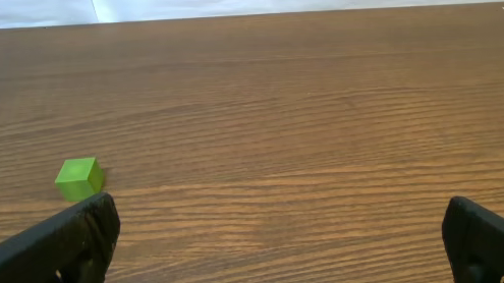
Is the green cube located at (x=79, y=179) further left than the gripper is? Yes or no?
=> Yes.
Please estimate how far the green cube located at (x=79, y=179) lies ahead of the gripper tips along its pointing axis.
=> About 147mm.
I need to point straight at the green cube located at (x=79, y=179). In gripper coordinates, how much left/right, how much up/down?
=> 174mm left / 113mm down.
